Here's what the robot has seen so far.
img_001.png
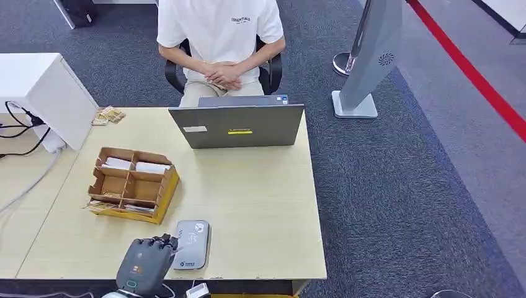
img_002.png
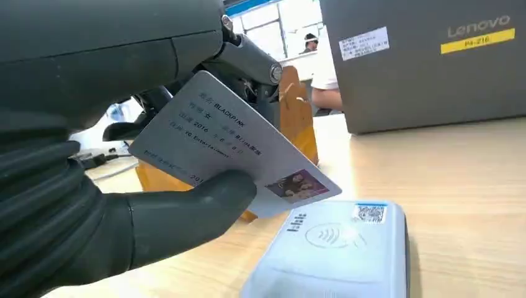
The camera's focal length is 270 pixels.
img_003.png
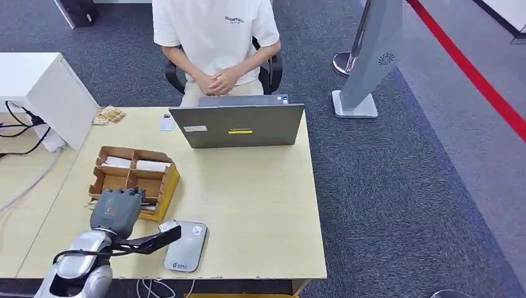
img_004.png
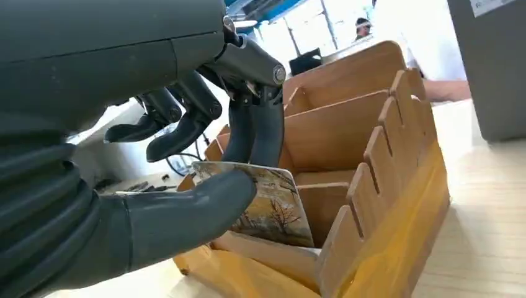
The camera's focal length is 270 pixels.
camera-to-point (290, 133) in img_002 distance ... 334 mm.
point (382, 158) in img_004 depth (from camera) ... 135 mm.
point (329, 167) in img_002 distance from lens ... 374 mm.
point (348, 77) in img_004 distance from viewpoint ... 230 mm.
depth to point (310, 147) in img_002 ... 382 mm.
